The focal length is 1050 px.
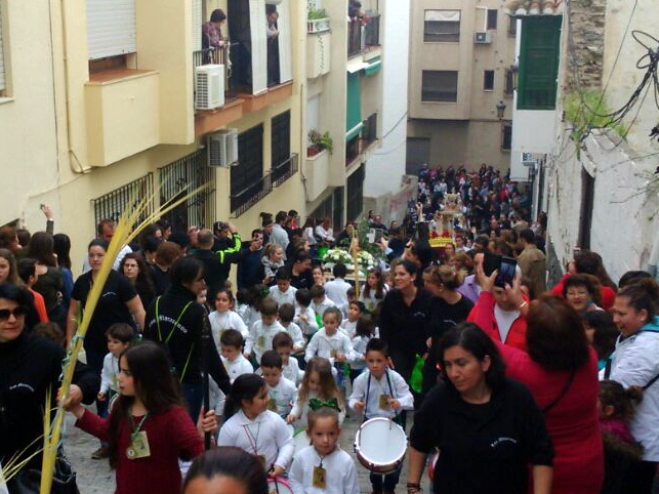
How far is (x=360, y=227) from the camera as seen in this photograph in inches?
739

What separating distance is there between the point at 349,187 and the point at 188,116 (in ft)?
61.7

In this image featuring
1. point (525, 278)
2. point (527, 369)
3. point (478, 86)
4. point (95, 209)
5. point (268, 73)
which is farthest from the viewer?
point (478, 86)

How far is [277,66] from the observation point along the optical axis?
21255mm

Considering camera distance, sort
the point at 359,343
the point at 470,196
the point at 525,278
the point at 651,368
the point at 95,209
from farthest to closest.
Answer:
the point at 470,196
the point at 95,209
the point at 359,343
the point at 525,278
the point at 651,368

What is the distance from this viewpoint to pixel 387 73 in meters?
39.9

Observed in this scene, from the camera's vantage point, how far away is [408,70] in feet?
143

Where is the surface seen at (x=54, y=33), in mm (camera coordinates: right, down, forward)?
(-3162, -2460, 12053)

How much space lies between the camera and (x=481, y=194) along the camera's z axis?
38007 millimetres

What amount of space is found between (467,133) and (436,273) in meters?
39.1

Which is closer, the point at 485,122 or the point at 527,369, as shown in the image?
the point at 527,369

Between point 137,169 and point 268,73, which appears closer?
point 137,169

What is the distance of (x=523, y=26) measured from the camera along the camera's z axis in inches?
847

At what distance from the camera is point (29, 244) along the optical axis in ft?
28.6

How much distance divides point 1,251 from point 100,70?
7.34m

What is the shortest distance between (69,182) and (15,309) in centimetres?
762

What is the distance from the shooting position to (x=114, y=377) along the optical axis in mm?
7808

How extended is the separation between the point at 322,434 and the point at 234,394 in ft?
2.02

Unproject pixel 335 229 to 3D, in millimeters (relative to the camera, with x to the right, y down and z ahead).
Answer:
(189, -550, 32062)

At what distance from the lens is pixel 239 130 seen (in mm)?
19883

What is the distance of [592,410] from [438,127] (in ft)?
139

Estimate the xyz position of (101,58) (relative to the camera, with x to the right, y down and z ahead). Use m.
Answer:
(-3.08, -2.55, 14.19)
